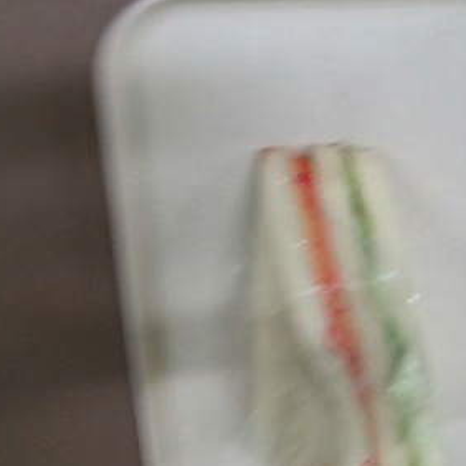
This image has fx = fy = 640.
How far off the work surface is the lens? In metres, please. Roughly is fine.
around 0.27 metres
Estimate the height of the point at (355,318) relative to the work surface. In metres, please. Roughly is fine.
around 0.05 metres
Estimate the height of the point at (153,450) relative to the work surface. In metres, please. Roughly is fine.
around 0.00 metres
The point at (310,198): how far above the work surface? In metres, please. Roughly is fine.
around 0.02 metres
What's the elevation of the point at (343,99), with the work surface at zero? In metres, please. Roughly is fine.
around 0.00 metres
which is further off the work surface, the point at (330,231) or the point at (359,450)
the point at (359,450)
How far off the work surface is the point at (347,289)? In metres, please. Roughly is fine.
around 0.04 metres
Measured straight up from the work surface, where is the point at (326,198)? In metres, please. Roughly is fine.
around 0.02 metres
